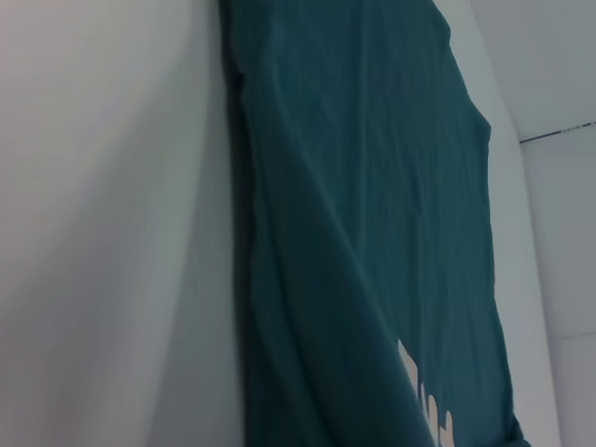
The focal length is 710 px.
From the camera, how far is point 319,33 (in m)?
0.412

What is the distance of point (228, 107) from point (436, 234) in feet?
1.007

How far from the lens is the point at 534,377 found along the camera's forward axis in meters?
0.865

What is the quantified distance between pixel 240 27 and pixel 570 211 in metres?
0.951

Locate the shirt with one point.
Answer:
(366,215)

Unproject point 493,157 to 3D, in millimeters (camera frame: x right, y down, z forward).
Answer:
(251, -86, 930)

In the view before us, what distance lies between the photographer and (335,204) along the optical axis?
1.237 ft

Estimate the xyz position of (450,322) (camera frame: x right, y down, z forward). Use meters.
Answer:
(0.115, 0.075, 0.545)

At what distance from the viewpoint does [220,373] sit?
0.248m

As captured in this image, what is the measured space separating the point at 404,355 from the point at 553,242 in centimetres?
77.6

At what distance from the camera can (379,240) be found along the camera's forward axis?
1.414 ft

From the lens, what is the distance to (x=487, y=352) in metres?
0.634

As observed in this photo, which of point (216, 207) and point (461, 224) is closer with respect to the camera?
point (216, 207)

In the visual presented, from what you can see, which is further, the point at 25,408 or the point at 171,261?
the point at 171,261

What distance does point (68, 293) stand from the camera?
0.189 metres

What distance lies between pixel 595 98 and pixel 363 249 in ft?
2.964

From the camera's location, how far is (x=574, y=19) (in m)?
1.051

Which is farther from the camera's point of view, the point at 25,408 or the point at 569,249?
the point at 569,249
